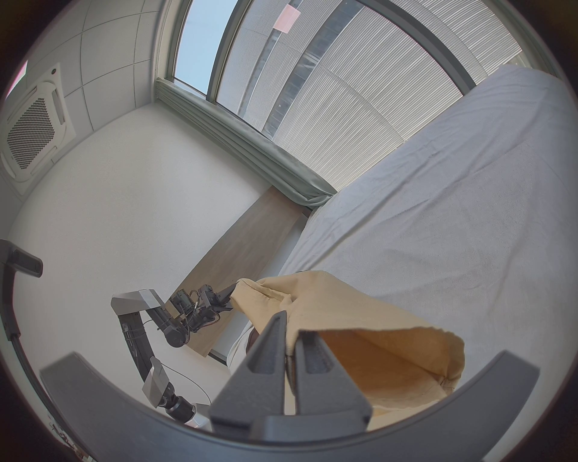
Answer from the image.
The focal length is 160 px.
Q1. What depth would a depth sensor at the camera report for the point at 428,266, in metres?
A1. 0.259 m

Q2. How far does the point at 198,201 lie from the point of view of this shot, in metres?
A2. 1.149 m

Q3. Which is further off, the point at 265,192 or the point at 345,112?
A3. The point at 265,192

Q4. quick q: the point at 355,282 under 0.2 m from the cam? (yes/no)
A4. No

Q5. Between the point at 393,271 and the point at 327,143, which is nearer the lens?
A5. The point at 393,271

